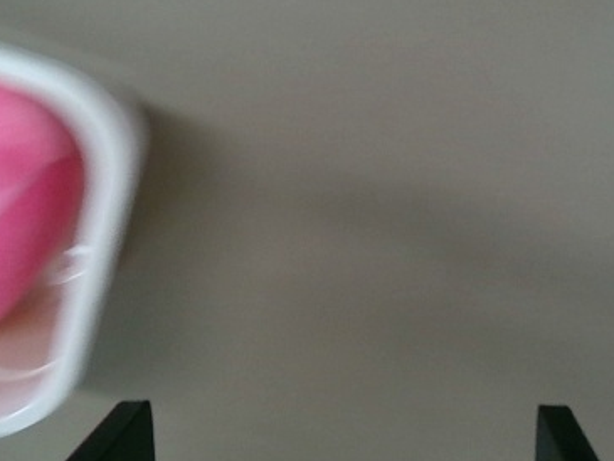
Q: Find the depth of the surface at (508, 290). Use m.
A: 0.552 metres.
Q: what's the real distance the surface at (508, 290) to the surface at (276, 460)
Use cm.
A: 25.8 centimetres.
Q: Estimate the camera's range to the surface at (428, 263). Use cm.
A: 54.6 centimetres.
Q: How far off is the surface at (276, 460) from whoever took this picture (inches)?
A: 23.9 inches.
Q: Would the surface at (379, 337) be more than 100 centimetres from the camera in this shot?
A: No.
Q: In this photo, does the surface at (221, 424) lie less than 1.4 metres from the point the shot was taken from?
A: Yes.
